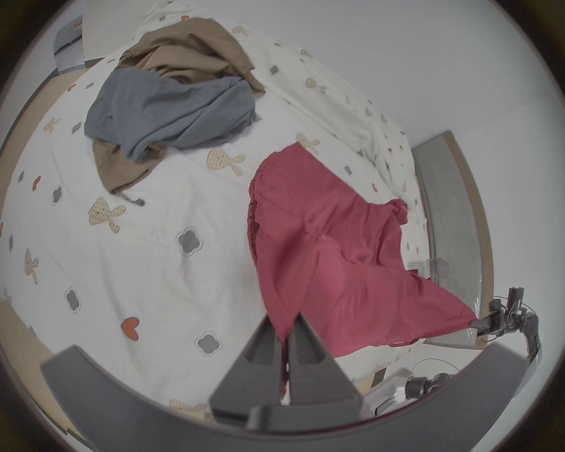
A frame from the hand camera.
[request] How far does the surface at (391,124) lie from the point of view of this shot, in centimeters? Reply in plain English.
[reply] The range from the camera to the surface at (391,124) is 74 cm.
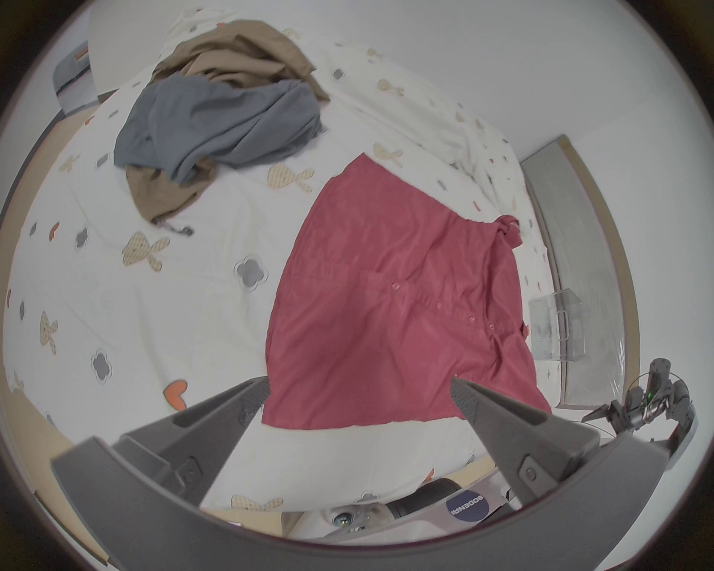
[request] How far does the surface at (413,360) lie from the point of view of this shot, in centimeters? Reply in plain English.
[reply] The range from the camera to the surface at (413,360) is 30 cm.
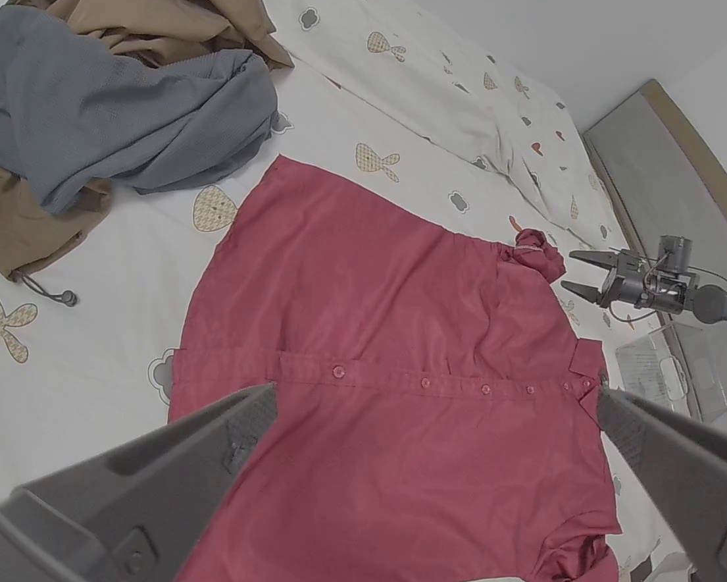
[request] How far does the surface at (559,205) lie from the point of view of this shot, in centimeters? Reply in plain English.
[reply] The range from the camera to the surface at (559,205) is 68 cm.
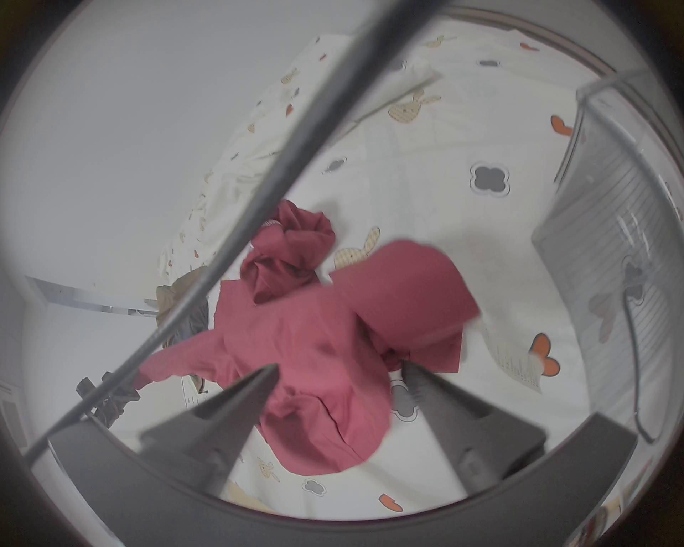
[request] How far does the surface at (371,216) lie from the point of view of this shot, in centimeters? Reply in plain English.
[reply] The range from the camera to the surface at (371,216) is 23 cm.
